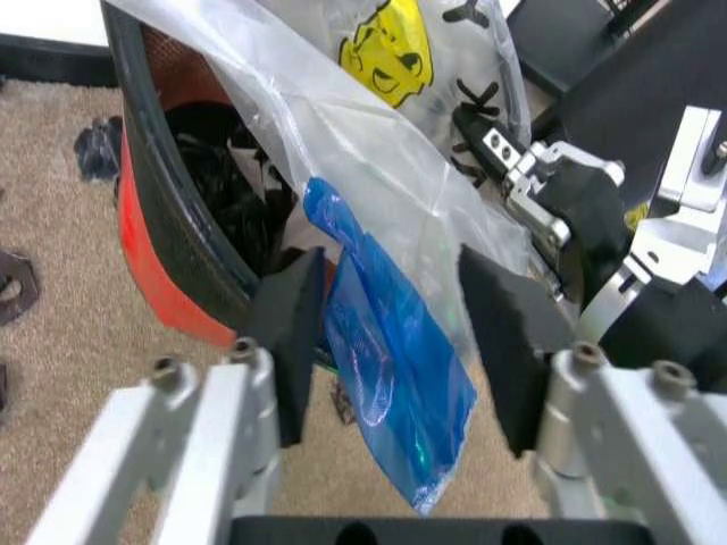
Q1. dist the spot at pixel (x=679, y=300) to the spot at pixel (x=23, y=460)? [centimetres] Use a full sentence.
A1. Measured point to point, the spot at pixel (x=679, y=300) and the spot at pixel (x=23, y=460) are 52.8 cm apart.

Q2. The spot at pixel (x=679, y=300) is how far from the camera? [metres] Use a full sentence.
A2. The spot at pixel (x=679, y=300) is at a depth of 0.170 m.

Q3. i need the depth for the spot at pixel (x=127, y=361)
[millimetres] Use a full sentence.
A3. From where the picture was taken, the spot at pixel (x=127, y=361) is about 424 mm away.

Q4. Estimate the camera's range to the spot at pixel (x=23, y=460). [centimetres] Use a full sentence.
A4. The z-distance from the camera to the spot at pixel (x=23, y=460) is 35.8 cm.

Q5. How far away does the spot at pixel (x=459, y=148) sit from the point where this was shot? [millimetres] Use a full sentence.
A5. The camera is separated from the spot at pixel (x=459, y=148) by 261 mm.

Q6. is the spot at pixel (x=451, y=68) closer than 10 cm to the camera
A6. no

